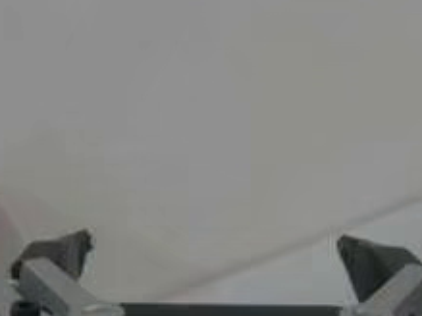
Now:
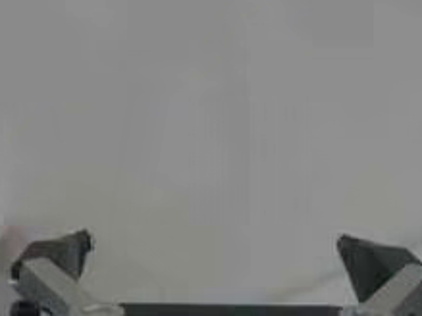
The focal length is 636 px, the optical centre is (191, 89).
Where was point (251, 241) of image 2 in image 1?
[220, 209]
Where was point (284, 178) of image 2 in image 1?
[253, 145]
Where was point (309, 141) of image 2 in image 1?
[279, 108]
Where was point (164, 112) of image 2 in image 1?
[133, 78]
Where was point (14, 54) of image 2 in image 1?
out of view
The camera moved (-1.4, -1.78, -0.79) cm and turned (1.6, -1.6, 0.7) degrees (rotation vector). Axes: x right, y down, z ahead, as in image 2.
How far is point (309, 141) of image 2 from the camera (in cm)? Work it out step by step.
In image 1: (279, 108)
Lens distortion: small
With the camera's turn undone = (279, 108) rotated by (-1.6, 1.6, -0.7) degrees = (298, 125)
Shift in y = 125 - 141 = -16 px
Pixels from centre = 125 - 89 = 36 px
Depth = (focal length * move down - pixels from centre * move ahead) / shift = (636 * (-1.78) - 36 * (-0.79)) / (-16) = (-1132.08 - (-28.44)) / (-16) = -1103.64 / (-16) = 69.0 cm
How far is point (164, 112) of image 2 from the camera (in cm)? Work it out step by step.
In image 1: (133, 78)
Lens distortion: small
With the camera's turn undone = (133, 78) rotated by (-1.6, 1.6, -0.7) degrees = (151, 96)
Shift in y = 96 - 112 = -16 px
Pixels from centre = 96 - 89 = 7 px
Depth = (focal length * move down - pixels from centre * move ahead) / shift = (636 * (-1.78) - 7 * (-0.79)) / (-16) = (-1132.08 - (-5.53)) / (-16) = -1126.55 / (-16) = 70.4 cm
